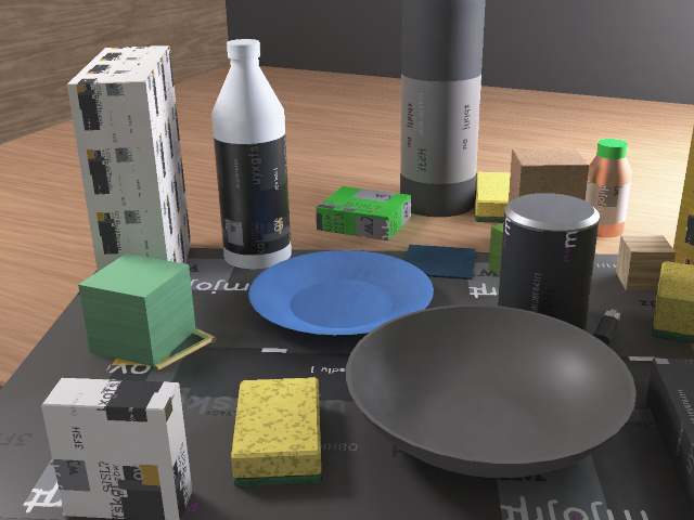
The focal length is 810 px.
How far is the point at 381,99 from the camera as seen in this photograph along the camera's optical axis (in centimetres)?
143.0

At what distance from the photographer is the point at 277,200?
792 mm

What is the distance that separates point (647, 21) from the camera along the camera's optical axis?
1.341m

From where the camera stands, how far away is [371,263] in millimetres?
786

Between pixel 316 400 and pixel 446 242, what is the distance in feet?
1.144

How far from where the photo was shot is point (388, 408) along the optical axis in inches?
22.48

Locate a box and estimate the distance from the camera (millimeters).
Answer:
[363, 212], 869 millimeters

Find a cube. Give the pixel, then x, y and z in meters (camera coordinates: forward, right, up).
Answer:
(138, 309), at (0.631, -0.162, -0.038)

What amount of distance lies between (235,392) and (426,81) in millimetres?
420

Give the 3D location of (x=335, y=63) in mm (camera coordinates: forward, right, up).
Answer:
(1625, -23, 393)

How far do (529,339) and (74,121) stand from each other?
0.399 meters

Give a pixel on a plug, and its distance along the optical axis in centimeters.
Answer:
[607,326], 66.9 centimeters

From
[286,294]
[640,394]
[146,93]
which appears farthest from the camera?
[286,294]

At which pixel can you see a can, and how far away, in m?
[549, 256], 0.629 m

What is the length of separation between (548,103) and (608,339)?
81.0 cm

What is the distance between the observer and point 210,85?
1.552 metres

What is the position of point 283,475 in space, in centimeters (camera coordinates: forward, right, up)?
(51.6, -4.0, -13.7)

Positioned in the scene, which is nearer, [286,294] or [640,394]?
[640,394]

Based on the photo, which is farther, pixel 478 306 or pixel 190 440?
pixel 478 306

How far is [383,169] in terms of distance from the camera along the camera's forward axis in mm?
1083

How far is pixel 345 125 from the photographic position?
4.208 ft
